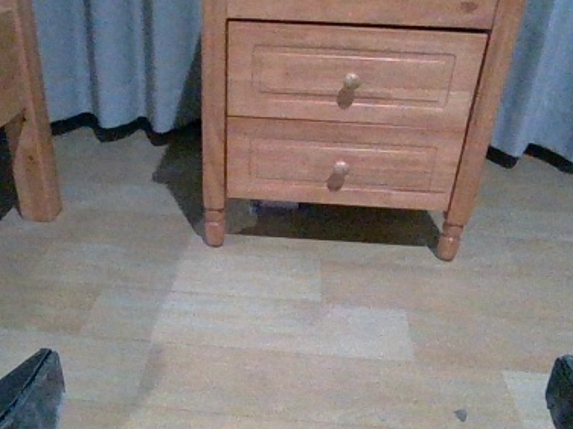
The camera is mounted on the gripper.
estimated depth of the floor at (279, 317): 920 millimeters
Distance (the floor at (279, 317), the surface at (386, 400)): 217 millimeters
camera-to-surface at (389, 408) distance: 764 millimeters
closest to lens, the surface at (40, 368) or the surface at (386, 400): the surface at (40, 368)
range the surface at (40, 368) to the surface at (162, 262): 964 millimeters
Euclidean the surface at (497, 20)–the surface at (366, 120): 223 millimeters
